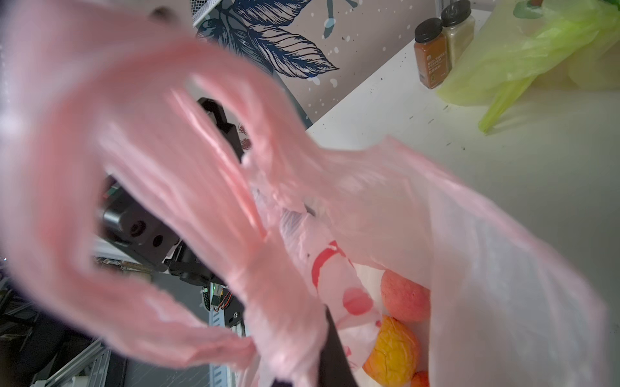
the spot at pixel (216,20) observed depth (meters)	0.463
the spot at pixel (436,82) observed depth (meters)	0.440
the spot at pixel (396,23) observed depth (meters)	0.583
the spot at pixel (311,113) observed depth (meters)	0.664
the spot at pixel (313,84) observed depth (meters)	0.612
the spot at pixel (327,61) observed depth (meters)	0.587
